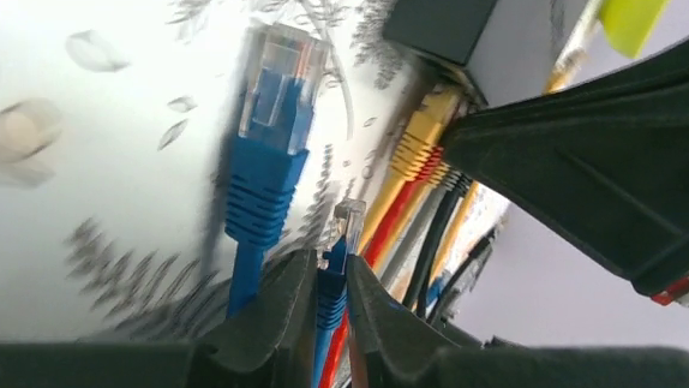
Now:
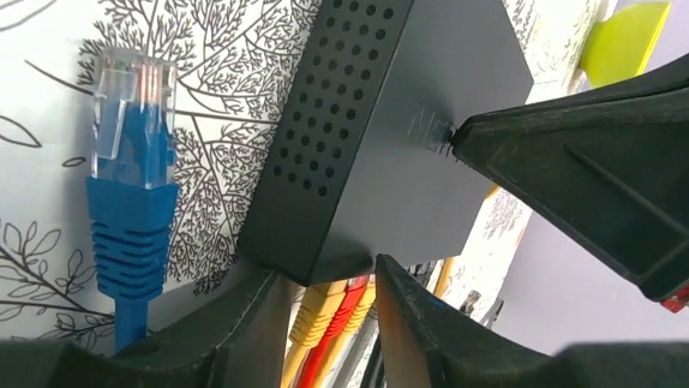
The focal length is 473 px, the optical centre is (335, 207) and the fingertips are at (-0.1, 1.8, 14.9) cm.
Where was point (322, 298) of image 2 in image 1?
[431, 124]
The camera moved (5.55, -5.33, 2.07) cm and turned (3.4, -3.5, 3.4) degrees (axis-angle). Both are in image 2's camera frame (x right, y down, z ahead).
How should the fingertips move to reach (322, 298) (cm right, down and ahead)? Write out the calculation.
In image 1: (431, 124)
Lens distortion: small
Corrected for the turn = (431, 124) rotated by (-3.4, 3.5, -3.4) degrees = (456, 145)
Disparity in y = 145 − 298 = -153 px
Pixels from centre = 145 − 207 = -62 px
Depth = (focal length × move down − pixels from centre × move ahead) ÷ disparity = (473 × (-5.33) − (-62) × 2.07) ÷ (-153) = (-2521.09 − (-128.34)) ÷ (-153) = -2392.75 ÷ (-153) = 15.6 cm
Right of the camera = (x − centre x) × depth ÷ focal length = (322 − 335) × 15.6 ÷ 473 = -0.4 cm
Down from the camera = (y − centre y) × depth ÷ focal length = (298 − 207) × 15.6 ÷ 473 = 3.0 cm
From the fingertips = (right, down, depth) − fingertips = (-0.4, 3.0, 15.6) − (-0.1, 1.8, 14.9) = (-0.3, 1.2, 0.7) cm
Would the fingertips close on that exact spot? maybe
